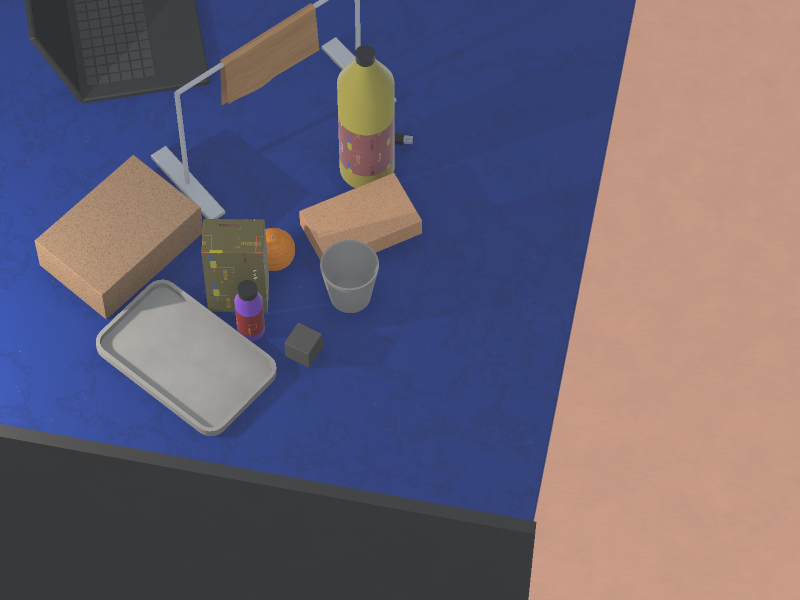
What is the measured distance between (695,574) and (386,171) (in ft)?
3.12

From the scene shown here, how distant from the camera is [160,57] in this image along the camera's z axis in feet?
14.42

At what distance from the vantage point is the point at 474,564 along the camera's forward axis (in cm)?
394.8

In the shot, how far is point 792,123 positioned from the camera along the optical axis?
5.13 m

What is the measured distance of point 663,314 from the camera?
4913mm

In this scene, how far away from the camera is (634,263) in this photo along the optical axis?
497.0 centimetres

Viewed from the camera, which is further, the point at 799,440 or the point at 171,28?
the point at 799,440

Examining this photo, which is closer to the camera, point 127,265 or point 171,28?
point 127,265

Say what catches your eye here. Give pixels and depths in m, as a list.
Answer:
- block (303, 345): 4.080 m
- tray (186, 357): 4.115 m

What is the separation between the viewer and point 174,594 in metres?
4.27

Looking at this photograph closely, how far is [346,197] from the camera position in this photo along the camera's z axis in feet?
13.85

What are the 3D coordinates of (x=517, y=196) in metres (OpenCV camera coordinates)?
(0.188, -0.165, 4.271)

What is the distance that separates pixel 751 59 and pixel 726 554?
107.0cm

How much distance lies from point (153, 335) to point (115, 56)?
53.2 cm

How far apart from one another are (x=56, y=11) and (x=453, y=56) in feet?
2.15

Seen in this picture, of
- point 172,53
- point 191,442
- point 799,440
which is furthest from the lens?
point 799,440

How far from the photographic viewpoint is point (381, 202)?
4218 millimetres

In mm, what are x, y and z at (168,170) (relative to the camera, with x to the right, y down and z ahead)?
(-371, -208, 4281)
